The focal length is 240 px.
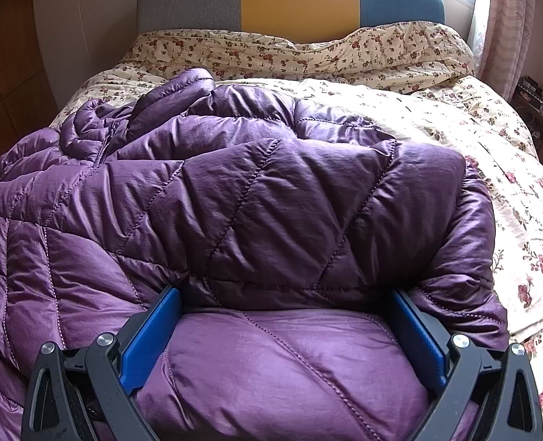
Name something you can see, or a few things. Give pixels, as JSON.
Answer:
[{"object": "floral bedspread", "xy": [518, 204]}]

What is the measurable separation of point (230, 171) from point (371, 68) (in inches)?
29.95

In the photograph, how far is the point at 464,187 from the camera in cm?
9.5

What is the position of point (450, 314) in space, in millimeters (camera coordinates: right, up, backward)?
(67, -36, -68)

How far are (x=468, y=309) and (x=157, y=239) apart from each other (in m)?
0.133

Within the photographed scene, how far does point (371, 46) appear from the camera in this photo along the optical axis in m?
0.563

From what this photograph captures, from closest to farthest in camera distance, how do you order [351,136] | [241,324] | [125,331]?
[125,331] < [241,324] < [351,136]

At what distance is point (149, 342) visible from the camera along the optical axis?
0.069 meters

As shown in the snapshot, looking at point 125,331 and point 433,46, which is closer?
point 125,331

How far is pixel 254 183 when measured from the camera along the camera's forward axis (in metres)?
0.100

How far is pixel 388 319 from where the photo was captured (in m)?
0.089

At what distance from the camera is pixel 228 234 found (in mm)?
97

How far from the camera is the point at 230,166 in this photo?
106 millimetres

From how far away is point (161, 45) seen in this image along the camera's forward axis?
56.7 centimetres

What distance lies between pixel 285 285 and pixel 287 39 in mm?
757

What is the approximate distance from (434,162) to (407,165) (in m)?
0.017

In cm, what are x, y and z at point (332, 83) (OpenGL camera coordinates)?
(12.6, 29.2, -44.4)
